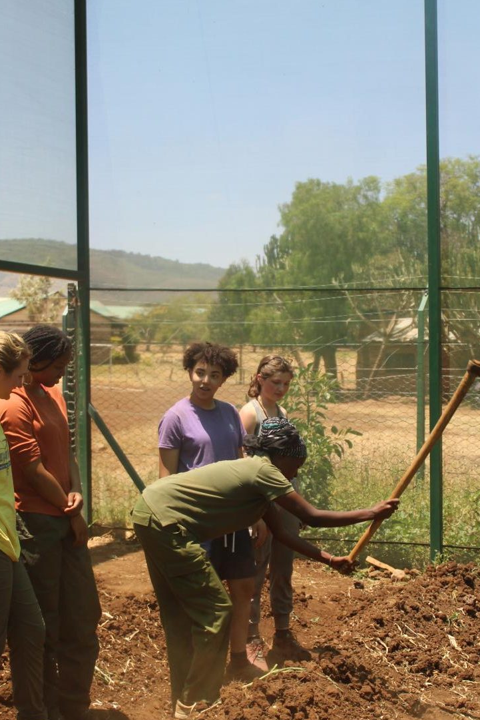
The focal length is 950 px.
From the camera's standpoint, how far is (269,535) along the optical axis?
17.3 feet

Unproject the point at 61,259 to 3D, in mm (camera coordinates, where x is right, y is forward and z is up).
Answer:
(-1468, 7868, 825)

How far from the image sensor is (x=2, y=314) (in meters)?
7.92

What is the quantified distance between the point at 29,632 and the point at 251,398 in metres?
2.18

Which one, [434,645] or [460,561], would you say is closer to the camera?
[434,645]

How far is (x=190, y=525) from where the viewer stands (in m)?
4.19

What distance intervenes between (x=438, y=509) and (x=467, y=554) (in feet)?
1.30

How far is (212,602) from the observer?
419 cm

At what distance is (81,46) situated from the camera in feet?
26.5

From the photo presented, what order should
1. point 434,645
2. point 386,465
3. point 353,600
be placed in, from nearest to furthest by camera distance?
point 434,645 < point 353,600 < point 386,465

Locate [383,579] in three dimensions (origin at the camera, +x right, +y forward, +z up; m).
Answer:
(1.05, 6.86, -1.59)

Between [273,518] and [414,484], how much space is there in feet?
10.00

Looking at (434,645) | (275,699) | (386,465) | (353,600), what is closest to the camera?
(275,699)

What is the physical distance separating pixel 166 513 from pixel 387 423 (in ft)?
11.8

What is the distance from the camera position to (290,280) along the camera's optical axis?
26.8ft

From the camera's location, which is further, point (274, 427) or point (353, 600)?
point (353, 600)

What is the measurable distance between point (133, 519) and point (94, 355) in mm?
3959

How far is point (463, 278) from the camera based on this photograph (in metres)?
7.08

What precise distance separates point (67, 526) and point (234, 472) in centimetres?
85

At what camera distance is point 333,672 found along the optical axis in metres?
4.45

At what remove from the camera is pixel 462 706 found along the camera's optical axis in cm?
452

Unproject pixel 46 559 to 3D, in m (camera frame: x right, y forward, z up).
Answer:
(-0.88, 4.28, -0.91)

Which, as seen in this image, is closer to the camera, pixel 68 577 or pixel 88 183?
pixel 68 577
